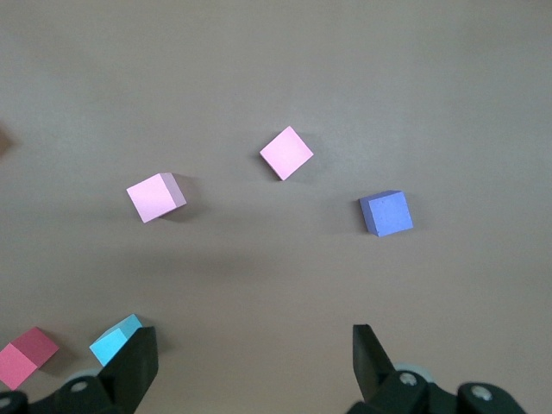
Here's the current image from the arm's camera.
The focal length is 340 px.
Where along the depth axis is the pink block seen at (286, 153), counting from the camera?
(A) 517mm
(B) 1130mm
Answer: A
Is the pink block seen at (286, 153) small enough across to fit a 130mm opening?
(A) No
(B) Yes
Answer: B
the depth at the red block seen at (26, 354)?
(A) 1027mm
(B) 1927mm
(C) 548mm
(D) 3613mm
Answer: C
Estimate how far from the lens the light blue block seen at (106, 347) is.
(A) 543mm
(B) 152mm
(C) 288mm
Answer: A
